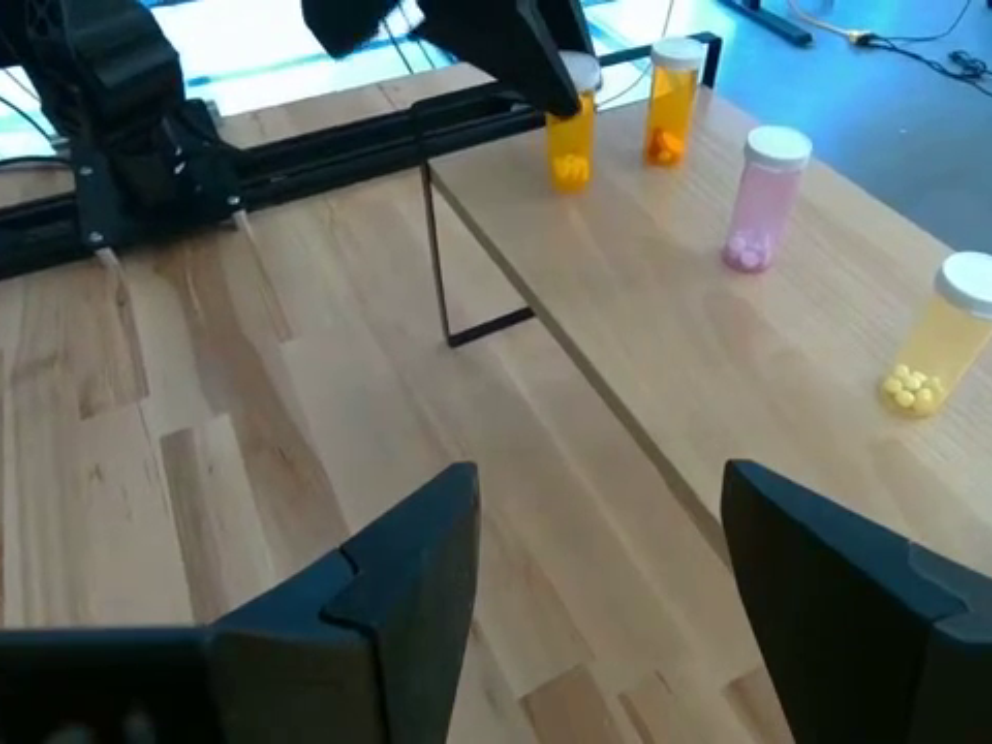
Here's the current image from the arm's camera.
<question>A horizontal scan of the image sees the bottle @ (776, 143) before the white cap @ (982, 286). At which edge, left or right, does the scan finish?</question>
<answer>right</answer>
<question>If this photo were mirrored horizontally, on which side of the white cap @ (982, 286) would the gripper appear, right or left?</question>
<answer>right</answer>
